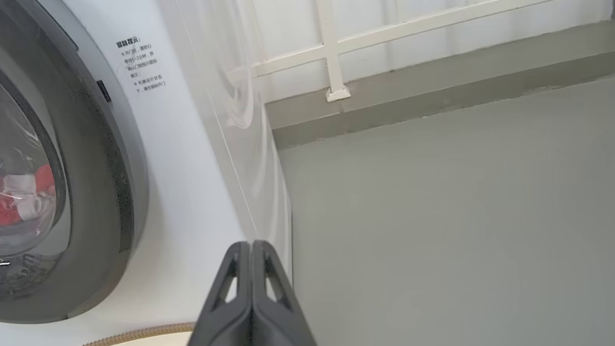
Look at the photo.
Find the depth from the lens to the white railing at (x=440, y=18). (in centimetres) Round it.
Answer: 125
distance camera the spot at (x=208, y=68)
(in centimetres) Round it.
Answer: 42
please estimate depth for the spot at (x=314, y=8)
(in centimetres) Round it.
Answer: 125
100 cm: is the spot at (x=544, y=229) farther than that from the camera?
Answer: No
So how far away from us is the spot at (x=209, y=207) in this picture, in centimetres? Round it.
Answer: 41
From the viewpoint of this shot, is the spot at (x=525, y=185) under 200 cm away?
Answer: Yes
